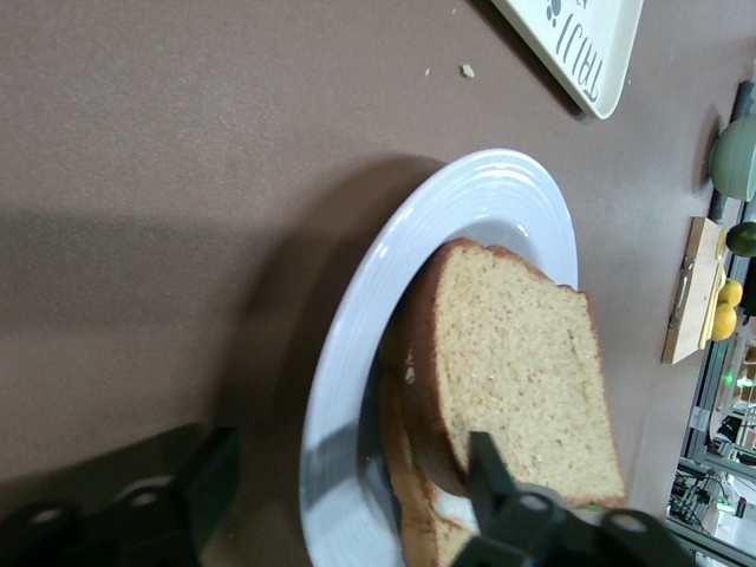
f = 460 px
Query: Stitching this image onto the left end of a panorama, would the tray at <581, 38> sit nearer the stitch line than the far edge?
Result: yes
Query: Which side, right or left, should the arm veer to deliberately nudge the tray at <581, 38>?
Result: right
